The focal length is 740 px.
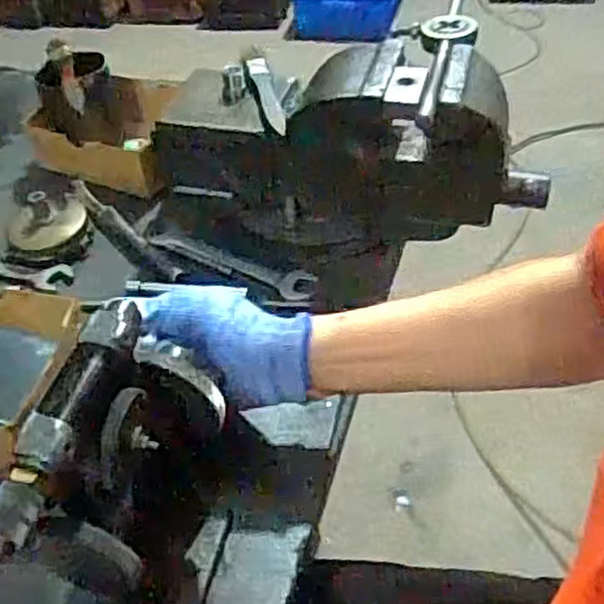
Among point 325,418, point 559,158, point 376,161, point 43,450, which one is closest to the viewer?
point 43,450

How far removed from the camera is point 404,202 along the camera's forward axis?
64.2 cm

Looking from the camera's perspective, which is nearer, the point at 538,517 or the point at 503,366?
the point at 503,366

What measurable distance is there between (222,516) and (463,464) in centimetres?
80.4

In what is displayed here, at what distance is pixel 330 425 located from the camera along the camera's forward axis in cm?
53.9

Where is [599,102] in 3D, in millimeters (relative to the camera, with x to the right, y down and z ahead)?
(863, -587, 2227)

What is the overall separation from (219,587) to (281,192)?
32.2 centimetres

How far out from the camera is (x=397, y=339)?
47.5 centimetres

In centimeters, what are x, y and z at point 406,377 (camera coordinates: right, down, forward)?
(6.5, 4.6, 47.9)

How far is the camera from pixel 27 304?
1.864 ft

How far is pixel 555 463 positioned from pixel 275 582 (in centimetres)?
81.4

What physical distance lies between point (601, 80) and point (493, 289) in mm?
1991

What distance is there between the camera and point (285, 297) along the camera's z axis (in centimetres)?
62.5

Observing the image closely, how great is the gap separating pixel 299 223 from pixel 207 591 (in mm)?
317

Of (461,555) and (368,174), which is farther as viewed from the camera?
(461,555)

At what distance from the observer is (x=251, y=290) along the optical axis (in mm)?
628

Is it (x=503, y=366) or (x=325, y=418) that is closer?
(x=503, y=366)

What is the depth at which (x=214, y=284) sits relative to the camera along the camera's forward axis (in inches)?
24.92

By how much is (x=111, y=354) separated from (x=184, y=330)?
100 millimetres

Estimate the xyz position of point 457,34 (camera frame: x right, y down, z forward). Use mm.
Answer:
(132, -230, 638)

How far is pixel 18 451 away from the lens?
314 mm

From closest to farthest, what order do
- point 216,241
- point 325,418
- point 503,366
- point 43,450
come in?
point 43,450
point 503,366
point 325,418
point 216,241

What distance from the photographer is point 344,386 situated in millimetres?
482
